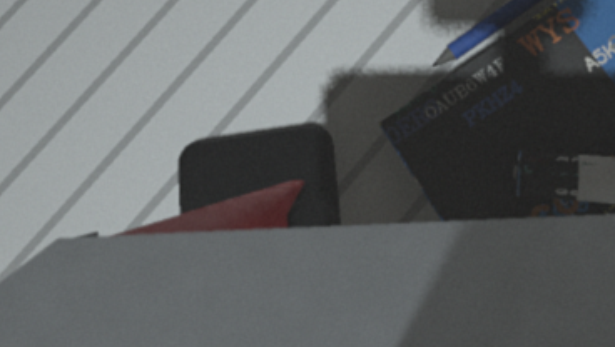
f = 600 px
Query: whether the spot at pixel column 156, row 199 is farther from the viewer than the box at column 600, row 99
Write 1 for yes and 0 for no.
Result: 1
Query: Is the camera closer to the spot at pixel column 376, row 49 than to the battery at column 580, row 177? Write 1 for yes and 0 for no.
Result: 0
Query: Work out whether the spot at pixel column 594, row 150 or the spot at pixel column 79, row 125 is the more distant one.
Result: I'd go with the spot at pixel column 79, row 125.
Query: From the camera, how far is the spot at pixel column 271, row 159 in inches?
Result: Somewhere near 11.8 in.
